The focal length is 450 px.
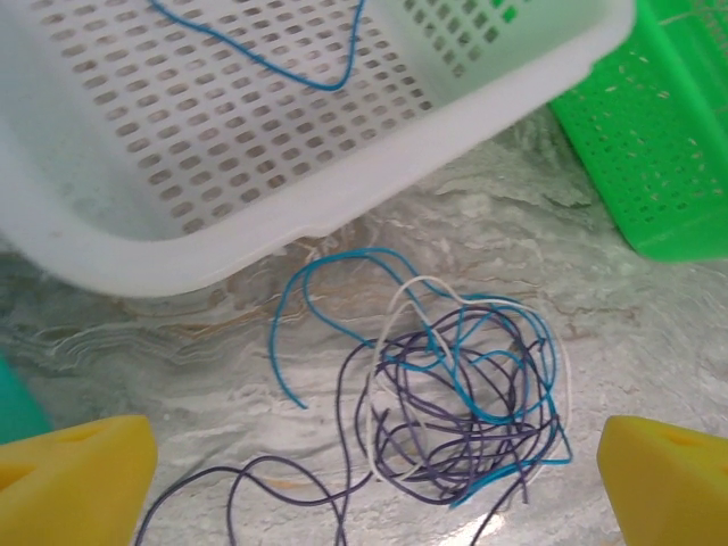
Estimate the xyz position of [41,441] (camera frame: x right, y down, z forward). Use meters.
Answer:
(-0.057, 0.029, 0.077)

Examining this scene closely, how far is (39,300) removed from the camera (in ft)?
0.616

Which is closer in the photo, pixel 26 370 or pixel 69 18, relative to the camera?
pixel 26 370

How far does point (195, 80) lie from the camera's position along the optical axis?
0.231 m

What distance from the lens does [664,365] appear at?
0.946 feet

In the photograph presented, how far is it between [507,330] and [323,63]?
18.8 centimetres

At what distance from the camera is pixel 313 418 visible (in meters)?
0.211

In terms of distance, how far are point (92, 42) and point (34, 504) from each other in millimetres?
232

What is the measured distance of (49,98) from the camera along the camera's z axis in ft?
0.669

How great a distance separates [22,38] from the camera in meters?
0.207

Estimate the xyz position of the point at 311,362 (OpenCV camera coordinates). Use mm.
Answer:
(-28, 43, 218)

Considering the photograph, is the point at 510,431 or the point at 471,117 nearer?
the point at 471,117

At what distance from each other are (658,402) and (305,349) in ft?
0.740

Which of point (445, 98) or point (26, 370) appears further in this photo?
point (445, 98)

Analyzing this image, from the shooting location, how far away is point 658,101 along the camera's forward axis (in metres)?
0.232

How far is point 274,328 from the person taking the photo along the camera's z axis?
8.50 inches

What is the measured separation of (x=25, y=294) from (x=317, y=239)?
131 millimetres

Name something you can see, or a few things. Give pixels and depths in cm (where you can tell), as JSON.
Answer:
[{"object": "single blue cable", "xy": [298, 79]}, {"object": "cables", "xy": [466, 398]}, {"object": "white basket", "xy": [228, 245], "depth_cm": 11.4}, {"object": "marbled table", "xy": [637, 341], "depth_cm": 28.6}]
